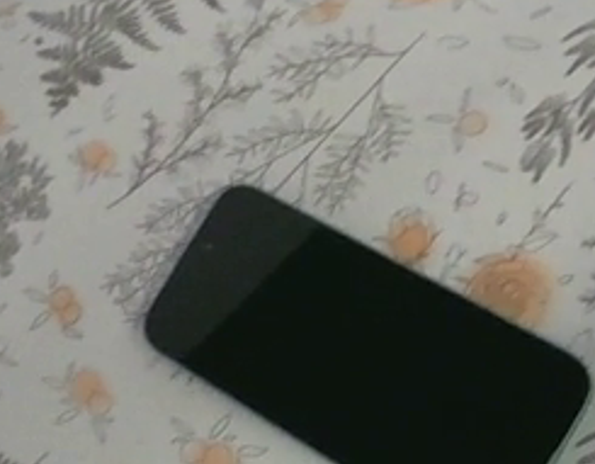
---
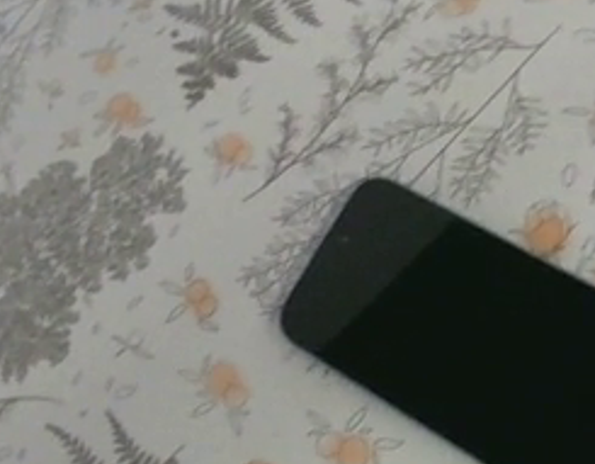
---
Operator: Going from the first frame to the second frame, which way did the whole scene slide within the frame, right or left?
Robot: Right.
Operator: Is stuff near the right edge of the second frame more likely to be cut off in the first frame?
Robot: No.
